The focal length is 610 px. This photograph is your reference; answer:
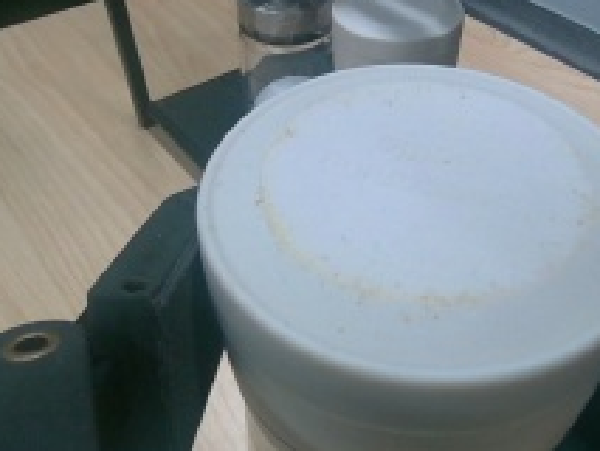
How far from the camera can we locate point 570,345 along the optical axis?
0.06 metres

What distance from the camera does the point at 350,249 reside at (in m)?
0.06

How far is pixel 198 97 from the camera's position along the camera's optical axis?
0.50m

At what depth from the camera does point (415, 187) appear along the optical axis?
0.227 ft

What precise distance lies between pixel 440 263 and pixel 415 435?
0.02 m

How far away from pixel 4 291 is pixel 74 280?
0.133 feet

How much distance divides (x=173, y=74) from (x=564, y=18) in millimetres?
1658

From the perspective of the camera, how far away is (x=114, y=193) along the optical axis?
1.442ft

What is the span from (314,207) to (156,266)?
0.072ft

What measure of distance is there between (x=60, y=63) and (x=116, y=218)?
0.23 m

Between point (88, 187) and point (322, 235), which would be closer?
point (322, 235)

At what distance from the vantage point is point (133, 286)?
7.4 cm

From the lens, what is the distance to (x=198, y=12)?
638mm

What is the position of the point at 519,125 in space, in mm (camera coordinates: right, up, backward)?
(28, 13, -75)

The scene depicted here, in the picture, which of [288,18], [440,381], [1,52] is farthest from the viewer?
[1,52]

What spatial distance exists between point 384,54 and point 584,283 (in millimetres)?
227

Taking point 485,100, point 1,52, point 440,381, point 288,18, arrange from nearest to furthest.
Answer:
point 440,381
point 485,100
point 288,18
point 1,52

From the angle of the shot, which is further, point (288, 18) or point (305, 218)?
point (288, 18)

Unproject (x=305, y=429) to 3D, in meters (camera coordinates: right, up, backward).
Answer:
(0.001, -0.022, -0.068)

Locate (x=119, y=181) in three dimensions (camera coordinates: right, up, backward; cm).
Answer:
(-12.7, 3.2, -44.7)

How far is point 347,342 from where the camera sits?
5.7cm

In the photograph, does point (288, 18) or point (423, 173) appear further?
point (288, 18)

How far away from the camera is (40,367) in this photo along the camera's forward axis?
0.214 ft
